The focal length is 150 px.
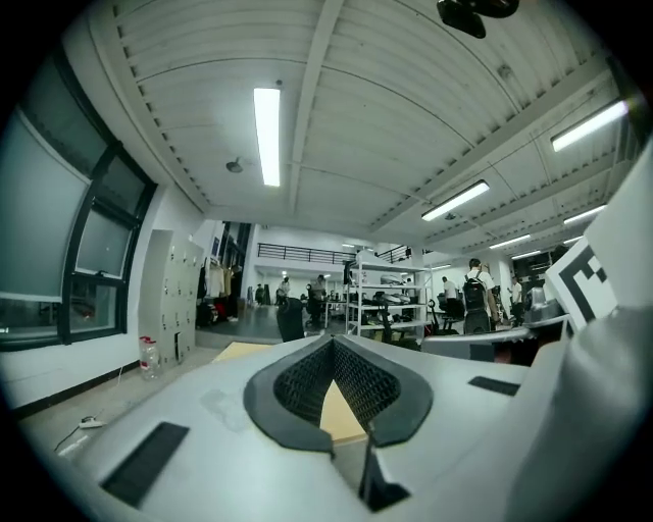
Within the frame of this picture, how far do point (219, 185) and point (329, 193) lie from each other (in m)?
1.827

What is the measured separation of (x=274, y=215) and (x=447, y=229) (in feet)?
13.333

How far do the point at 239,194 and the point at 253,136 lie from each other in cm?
130.3

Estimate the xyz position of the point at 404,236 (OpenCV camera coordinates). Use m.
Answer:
(1.940, -0.627, 3.727)

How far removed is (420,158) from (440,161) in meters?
0.269

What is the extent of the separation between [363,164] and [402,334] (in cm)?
260.1

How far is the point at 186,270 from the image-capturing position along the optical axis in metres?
1.741

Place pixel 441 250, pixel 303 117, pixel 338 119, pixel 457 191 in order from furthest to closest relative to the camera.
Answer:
pixel 441 250 → pixel 457 191 → pixel 338 119 → pixel 303 117

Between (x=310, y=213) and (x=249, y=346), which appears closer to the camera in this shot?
(x=249, y=346)

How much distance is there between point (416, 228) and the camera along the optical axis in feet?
11.225

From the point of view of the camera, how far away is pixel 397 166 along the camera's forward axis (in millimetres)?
1702

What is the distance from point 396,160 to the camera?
63.38 inches

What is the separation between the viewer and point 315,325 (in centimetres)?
400.7

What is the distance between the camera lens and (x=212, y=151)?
142.5 cm

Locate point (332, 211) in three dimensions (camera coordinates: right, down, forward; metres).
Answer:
(0.058, -0.955, 2.938)

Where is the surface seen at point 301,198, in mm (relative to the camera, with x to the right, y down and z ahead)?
(-477, -1074, 2541)

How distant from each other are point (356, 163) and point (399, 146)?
0.554 m

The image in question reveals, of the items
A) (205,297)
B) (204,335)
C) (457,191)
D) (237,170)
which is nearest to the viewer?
(237,170)

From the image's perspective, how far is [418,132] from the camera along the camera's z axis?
117.6cm

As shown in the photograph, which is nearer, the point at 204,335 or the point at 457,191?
the point at 457,191

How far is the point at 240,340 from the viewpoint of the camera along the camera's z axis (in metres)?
2.413

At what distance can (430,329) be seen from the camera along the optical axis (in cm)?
300.7

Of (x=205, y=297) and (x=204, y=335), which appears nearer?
(x=204, y=335)
